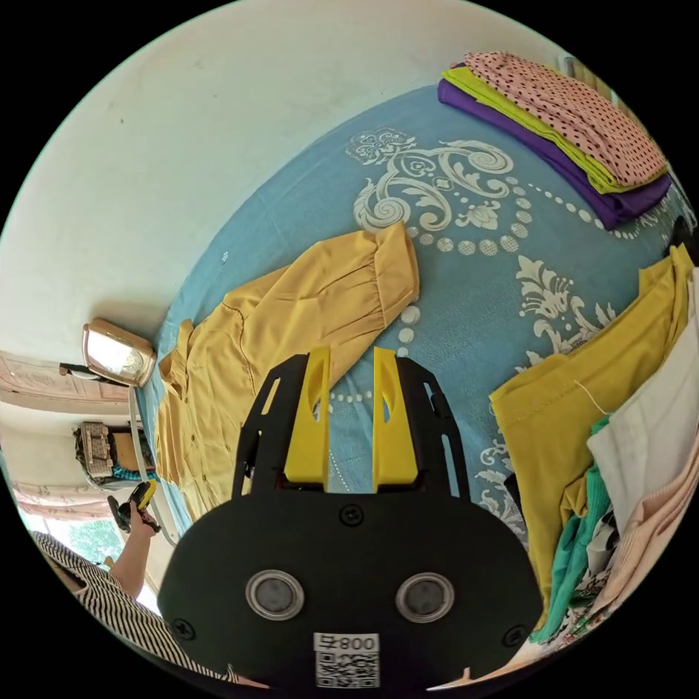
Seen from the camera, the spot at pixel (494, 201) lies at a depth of 165 mm.
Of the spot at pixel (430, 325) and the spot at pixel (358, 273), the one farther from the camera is the spot at pixel (358, 273).
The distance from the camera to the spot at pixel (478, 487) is 148 mm.
